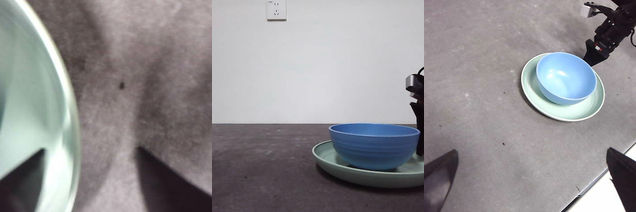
The point at (1, 56) vs the point at (23, 174): is the first one nearer the camera? Answer yes or no.
Answer:
No.
The point at (204, 30) vs the point at (53, 110): is the first one nearer the camera? Answer yes or no.
Answer:
Yes.
The point at (132, 10) vs the point at (77, 206): is the first one nearer the camera? Answer yes or no.
Answer:
Yes.
